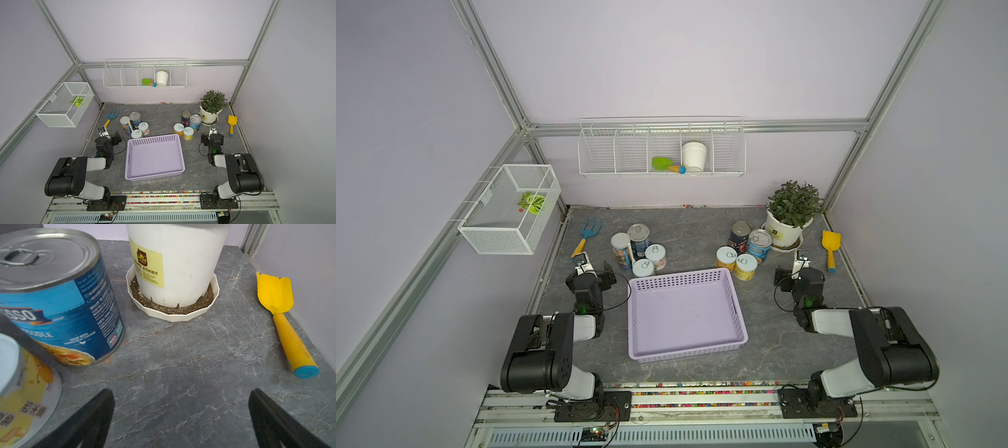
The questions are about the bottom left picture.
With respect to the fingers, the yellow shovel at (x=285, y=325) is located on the right.
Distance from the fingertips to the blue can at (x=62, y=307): 107mm.
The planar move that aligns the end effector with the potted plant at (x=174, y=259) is 8mm to the left and 70mm up.
